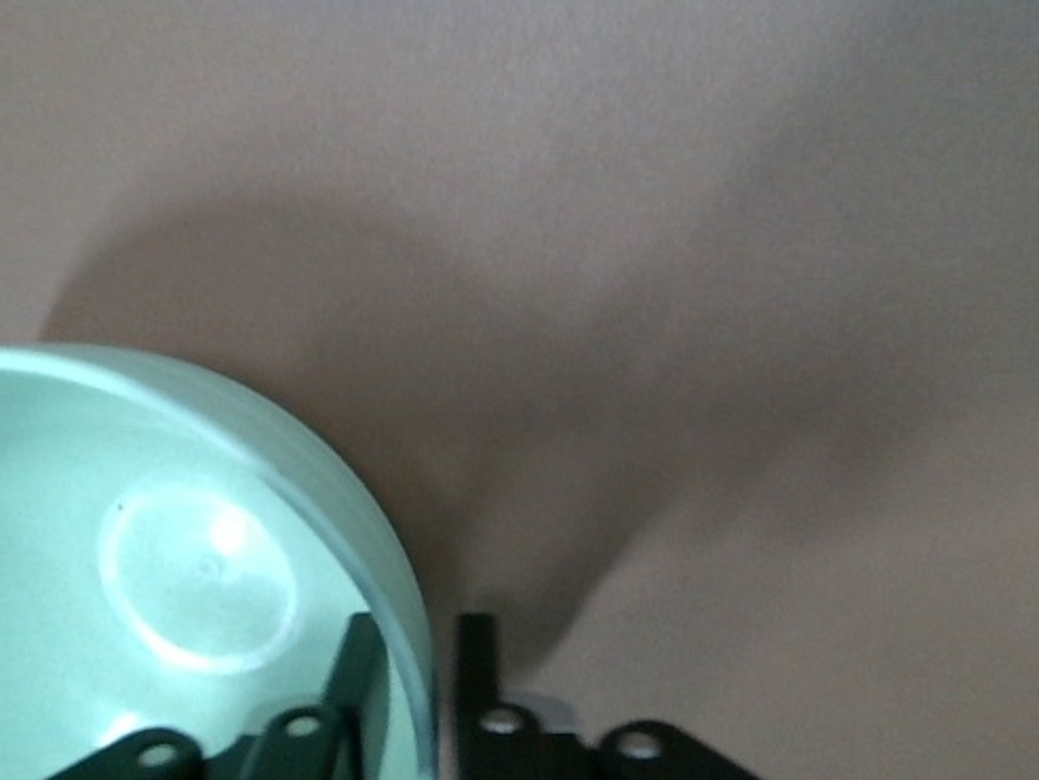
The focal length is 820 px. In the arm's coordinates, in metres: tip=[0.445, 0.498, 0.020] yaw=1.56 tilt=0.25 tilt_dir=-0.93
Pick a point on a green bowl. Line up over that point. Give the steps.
Green bowl: at (72, 549)
Spot straight below the gripper: (439, 615)
Offset right in the picture ≈ -0.080 m
Offset up in the picture ≈ 0.014 m
Picture right, in the arm's axes = (cos(yaw), sin(yaw)) = (cos(1.56), sin(1.56)) = (0.011, 1.000)
Picture up, in the arm's axes = (-sin(yaw), cos(yaw)) = (-1.000, 0.011)
Move = offset right × picture right + offset up × picture up = -0.080 × (0.011, 1.000) + 0.014 × (-1.000, 0.011) = (-0.015, -0.080) m
New position = tip + move = (0.445, 0.498) + (-0.015, -0.080) = (0.430, 0.418) m
Length of the move = √((-0.015)² + (-0.080)²) = 0.081 m
Already lined up (within 0.02 m)? 0.081 ≥ 0.02, so no
